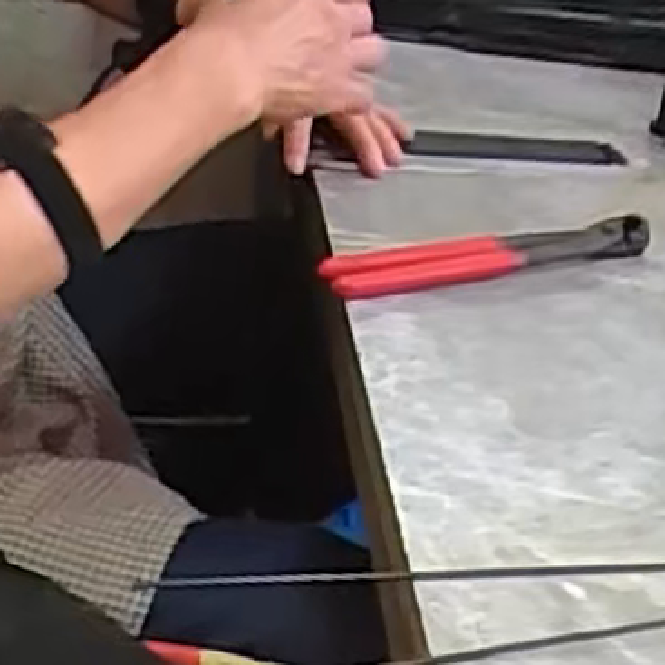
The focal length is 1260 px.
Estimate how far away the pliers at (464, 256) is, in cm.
70.3
